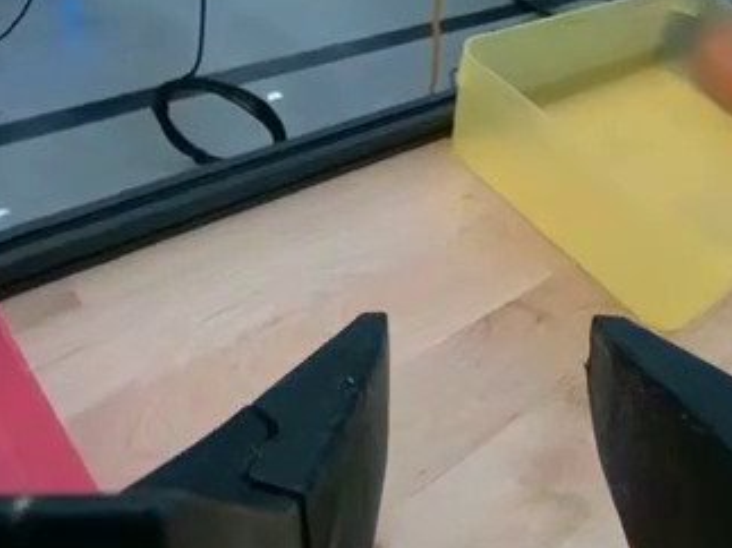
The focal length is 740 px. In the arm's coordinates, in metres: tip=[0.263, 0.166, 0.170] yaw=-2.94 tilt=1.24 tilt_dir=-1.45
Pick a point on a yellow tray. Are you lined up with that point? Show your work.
Yellow tray: pixel (644, 216)
Spot straight below the gripper: below the image
Offset right in the image ~ 0.125 m
Offset up in the image ~ 0.190 m
Image right, in the arm's axes = (cos(yaw), sin(yaw)) = (cos(-2.94), sin(-2.94)) = (-0.980, -0.200)
Image up, in the arm's axes = (-sin(yaw), cos(yaw)) = (0.200, -0.980)
Move = offset right * image right + offset up * image up = 0.125 * (-0.980, -0.200) + 0.190 * (0.200, -0.980) = (-0.084, -0.211) m
New position = tip + move = (0.263, 0.166) + (-0.084, -0.211) = (0.179, -0.045) m
Distance to move = sqrt((-0.084)**2 + (-0.211)**2) = 0.227 m
Lined up (within 0.02 m)? 0.227 >= 0.02, so no
